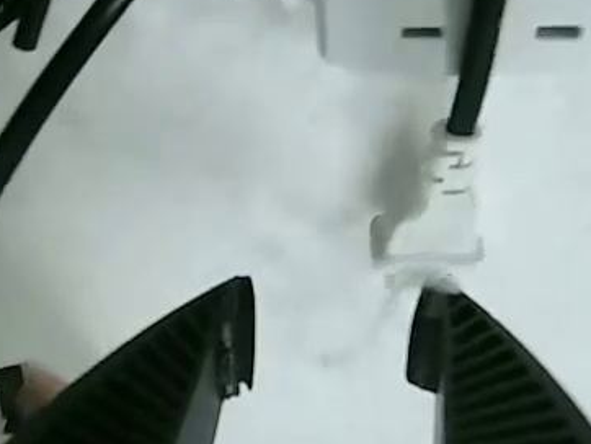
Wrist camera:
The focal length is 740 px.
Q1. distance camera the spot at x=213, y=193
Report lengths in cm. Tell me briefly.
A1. Relative to the camera, the spot at x=213, y=193 sits at a depth of 17.1 cm.

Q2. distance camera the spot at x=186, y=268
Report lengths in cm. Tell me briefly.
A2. Relative to the camera, the spot at x=186, y=268 sits at a depth of 18.5 cm.

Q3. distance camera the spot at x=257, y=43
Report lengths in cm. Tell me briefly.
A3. Relative to the camera, the spot at x=257, y=43 sits at a depth of 14.8 cm.

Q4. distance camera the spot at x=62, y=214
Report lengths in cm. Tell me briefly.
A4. Relative to the camera, the spot at x=62, y=214 sits at a depth of 18.0 cm.

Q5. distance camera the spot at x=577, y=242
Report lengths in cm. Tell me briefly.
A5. Relative to the camera, the spot at x=577, y=242 sits at a depth of 16.7 cm.

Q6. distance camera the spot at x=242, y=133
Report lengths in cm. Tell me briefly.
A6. Relative to the camera, the spot at x=242, y=133 sits at a depth of 16.0 cm.

